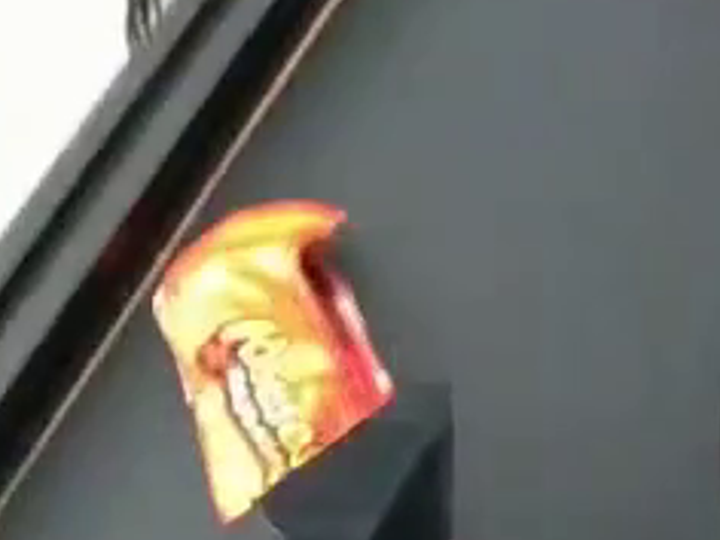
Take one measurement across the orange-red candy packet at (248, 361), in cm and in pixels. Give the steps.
True size ≈ 3.2 cm
Edge pixels: (180, 383), (360, 326)
Apparent size = √((360 - 180)² + (383 - 326)²) = 189 px
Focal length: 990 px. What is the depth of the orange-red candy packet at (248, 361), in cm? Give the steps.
Distance from the camera = focal length · true size / apparent size = 990 · 3.2 / 189 = 16.8 cm
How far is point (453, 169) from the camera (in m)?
0.20
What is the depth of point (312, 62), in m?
0.21
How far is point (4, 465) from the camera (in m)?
0.17
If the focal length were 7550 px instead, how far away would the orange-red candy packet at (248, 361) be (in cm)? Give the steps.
Distance from the camera = focal length · true size / apparent size = 7550 · 3.2 / 189 = 127.8 cm
